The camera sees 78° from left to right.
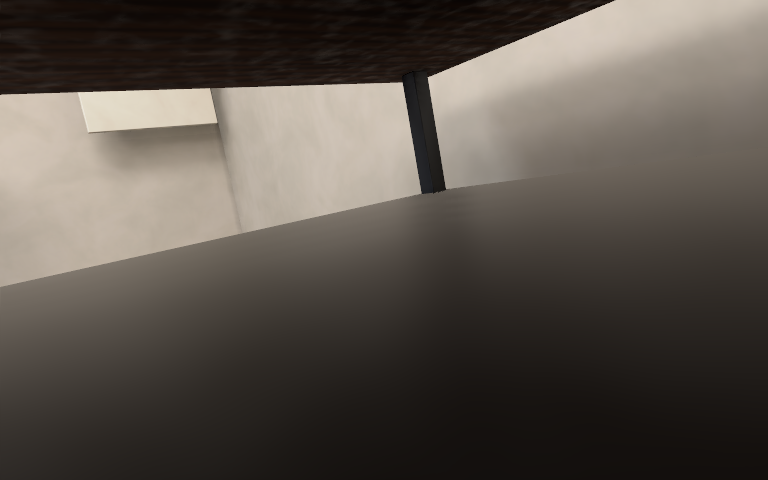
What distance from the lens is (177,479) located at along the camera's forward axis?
5.35 inches

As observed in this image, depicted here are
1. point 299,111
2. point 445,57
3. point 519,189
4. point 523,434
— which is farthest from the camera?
point 299,111

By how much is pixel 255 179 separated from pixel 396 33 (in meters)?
2.651

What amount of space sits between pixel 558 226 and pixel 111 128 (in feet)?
11.224

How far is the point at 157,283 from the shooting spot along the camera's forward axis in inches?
22.06

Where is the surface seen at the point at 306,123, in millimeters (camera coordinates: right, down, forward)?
(-453, -681, 2781)

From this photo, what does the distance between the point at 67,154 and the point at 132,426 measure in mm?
3721

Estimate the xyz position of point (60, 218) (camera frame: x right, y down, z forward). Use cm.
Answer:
(-217.0, -14.4, 319.0)

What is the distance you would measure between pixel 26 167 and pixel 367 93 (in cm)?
238.6

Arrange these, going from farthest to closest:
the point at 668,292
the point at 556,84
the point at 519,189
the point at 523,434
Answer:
the point at 556,84 > the point at 519,189 > the point at 668,292 > the point at 523,434

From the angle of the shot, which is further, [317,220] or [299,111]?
[299,111]

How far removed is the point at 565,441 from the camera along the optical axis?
0.121 m

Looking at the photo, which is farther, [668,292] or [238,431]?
[668,292]

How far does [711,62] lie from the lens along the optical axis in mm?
1200

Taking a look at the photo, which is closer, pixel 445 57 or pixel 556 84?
pixel 445 57

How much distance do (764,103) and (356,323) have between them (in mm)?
1330

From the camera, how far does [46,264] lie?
3141 mm

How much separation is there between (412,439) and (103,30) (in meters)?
0.856

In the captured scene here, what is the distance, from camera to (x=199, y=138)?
3.745 metres

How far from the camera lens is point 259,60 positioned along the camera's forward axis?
1064mm

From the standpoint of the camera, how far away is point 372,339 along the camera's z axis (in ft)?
0.737

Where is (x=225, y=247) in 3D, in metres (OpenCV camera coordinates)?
(-0.296, 0.014, 0.887)

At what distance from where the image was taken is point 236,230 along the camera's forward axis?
3.919 metres
